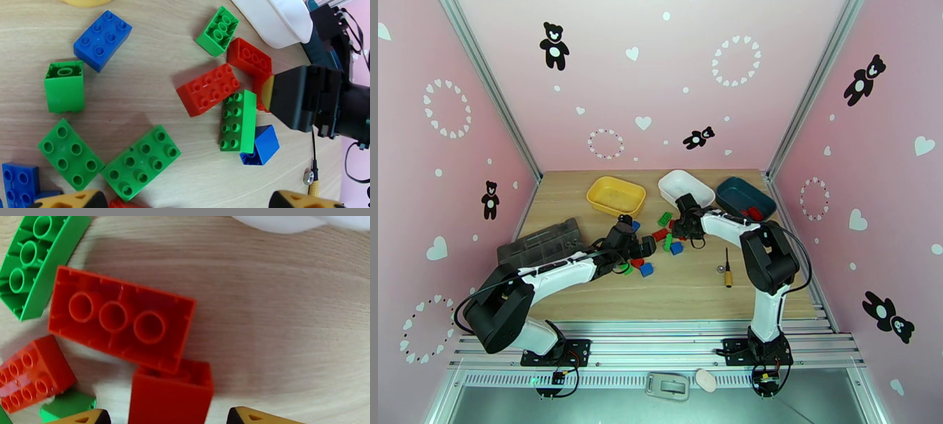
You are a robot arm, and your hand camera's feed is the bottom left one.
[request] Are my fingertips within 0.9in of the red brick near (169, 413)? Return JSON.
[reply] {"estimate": true}
